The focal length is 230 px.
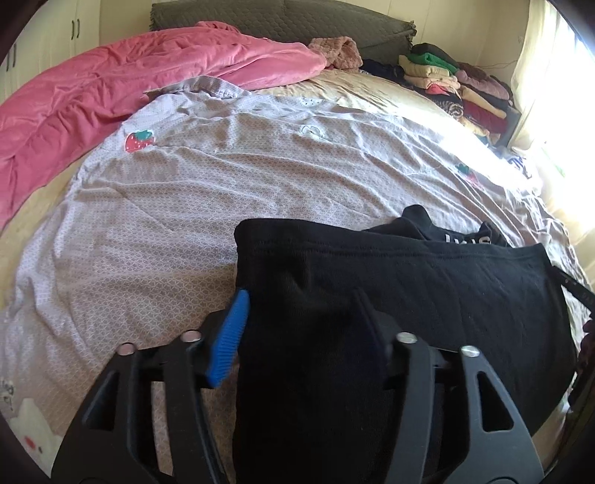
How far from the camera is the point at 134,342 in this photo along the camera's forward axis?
106mm

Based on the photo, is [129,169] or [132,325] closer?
[132,325]

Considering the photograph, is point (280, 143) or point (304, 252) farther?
point (280, 143)

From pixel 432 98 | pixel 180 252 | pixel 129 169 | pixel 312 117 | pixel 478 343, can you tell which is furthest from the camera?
pixel 432 98

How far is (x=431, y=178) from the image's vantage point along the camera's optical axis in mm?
282

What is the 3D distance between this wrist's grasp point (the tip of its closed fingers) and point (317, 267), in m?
0.02

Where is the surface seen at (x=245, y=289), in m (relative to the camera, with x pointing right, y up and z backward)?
(-0.028, -0.028, -0.121)

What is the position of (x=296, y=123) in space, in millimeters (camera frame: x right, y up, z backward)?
(0, 167, -305)

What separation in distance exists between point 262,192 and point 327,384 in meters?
0.17

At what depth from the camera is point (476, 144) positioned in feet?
1.91

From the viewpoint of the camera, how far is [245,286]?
12.3 centimetres

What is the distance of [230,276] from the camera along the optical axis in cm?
15.1

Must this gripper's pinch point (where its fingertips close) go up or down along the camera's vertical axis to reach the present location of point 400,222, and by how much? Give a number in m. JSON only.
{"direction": "up", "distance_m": 0.048}

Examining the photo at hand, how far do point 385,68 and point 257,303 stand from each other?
188.3 centimetres

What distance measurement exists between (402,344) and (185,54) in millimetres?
669

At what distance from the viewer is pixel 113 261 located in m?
0.14

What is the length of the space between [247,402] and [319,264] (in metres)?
0.09

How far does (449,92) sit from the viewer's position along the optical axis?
1084mm

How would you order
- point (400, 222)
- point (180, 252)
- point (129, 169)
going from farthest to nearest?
point (129, 169)
point (400, 222)
point (180, 252)

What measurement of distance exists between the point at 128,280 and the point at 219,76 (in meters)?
0.56

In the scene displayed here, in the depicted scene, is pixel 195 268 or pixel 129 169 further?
pixel 129 169

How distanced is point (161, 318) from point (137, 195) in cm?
13.9

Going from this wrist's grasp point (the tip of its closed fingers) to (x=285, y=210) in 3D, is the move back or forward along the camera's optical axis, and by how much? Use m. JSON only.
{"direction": "forward", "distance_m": 0.070}

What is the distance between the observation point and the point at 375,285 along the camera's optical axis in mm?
135

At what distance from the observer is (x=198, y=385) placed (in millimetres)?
54

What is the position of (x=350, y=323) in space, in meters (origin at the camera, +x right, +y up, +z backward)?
(0.028, -0.045, -0.112)

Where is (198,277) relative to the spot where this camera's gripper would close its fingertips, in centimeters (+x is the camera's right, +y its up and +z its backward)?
(-6.7, 0.7, -1.4)
